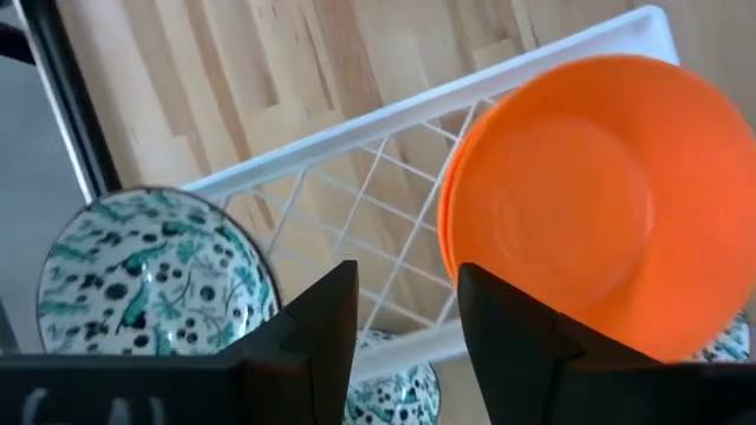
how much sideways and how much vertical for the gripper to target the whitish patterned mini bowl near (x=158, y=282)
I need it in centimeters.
Roughly 13.5 cm left and 5.3 cm down.
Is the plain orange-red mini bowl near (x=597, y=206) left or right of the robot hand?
My answer: right.
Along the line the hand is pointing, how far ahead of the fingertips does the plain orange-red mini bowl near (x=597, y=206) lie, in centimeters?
7.1 cm from the fingertips.
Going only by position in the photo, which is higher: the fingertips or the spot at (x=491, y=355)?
The fingertips are higher in the photo.
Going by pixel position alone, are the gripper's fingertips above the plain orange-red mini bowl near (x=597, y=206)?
No.
